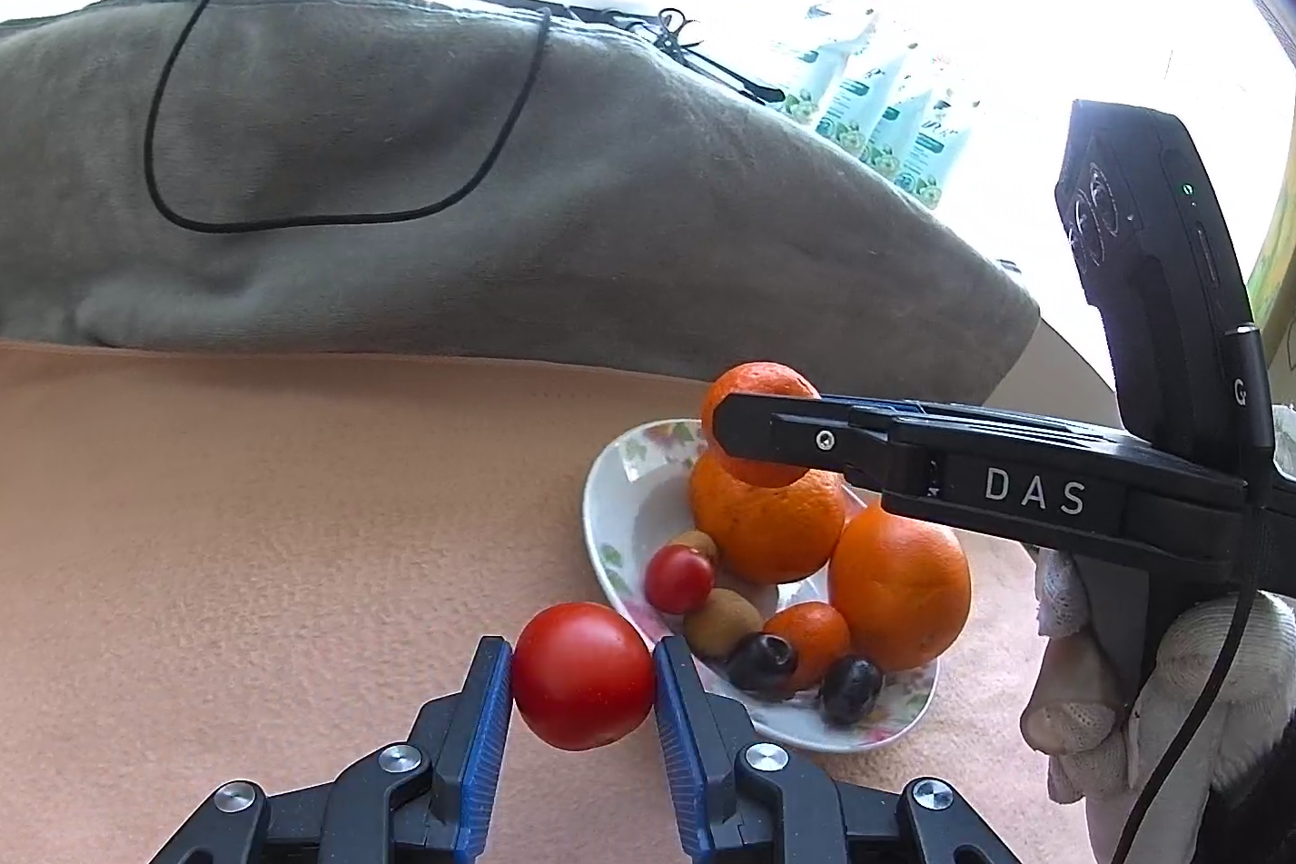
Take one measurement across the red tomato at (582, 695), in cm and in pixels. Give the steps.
True size ~ 3.1 cm
Edge pixels: (582, 603), (582, 749)
Size in the image = 749 - 603 = 146 px
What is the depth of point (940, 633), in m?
0.179
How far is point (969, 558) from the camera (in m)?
0.343
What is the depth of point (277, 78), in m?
0.147
